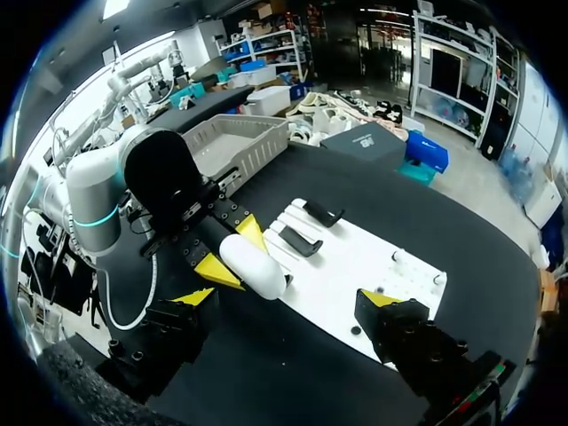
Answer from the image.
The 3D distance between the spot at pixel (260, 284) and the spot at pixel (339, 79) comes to 4.697 m.
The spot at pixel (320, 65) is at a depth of 2.736 m.
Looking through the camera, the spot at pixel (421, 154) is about 0.932 m away.
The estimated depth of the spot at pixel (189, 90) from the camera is 1.357 m.
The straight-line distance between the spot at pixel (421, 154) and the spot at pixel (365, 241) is 1.106 m.
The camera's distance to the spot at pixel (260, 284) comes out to 0.112 m.
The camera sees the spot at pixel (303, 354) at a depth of 0.197 m.
